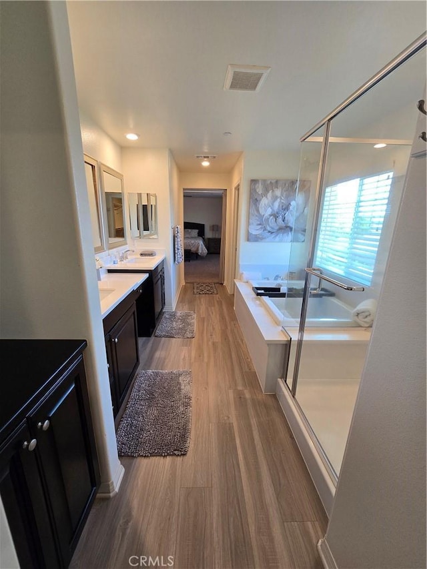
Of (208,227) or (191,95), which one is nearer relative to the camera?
(191,95)

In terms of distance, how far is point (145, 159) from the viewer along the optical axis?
3.34m

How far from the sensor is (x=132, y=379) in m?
1.99

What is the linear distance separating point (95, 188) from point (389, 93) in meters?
2.76

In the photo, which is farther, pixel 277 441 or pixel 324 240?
pixel 324 240

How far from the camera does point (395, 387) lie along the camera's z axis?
0.68 meters

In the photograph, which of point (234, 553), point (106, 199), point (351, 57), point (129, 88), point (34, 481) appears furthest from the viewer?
point (106, 199)

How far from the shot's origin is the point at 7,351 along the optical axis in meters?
0.91

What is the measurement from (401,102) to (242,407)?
2.87m

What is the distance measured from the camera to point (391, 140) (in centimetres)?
211

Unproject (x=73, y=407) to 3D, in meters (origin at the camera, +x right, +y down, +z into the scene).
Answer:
(-0.57, 0.50, 0.95)

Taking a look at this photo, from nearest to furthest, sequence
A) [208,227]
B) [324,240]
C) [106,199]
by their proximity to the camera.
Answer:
[324,240] → [106,199] → [208,227]

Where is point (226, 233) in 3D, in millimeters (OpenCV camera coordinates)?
(285, -1109, 5094)

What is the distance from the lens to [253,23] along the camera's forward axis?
124 cm

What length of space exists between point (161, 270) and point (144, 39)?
2411mm

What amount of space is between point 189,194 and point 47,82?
8.31 metres

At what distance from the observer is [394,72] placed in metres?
1.60

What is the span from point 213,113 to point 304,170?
1.11 metres

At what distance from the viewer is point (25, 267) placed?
942 mm

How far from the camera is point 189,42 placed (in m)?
1.37

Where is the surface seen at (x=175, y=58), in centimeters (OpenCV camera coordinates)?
(-24, -145, 149)

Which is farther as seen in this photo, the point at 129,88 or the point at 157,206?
the point at 157,206

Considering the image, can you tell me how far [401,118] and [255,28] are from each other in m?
1.61
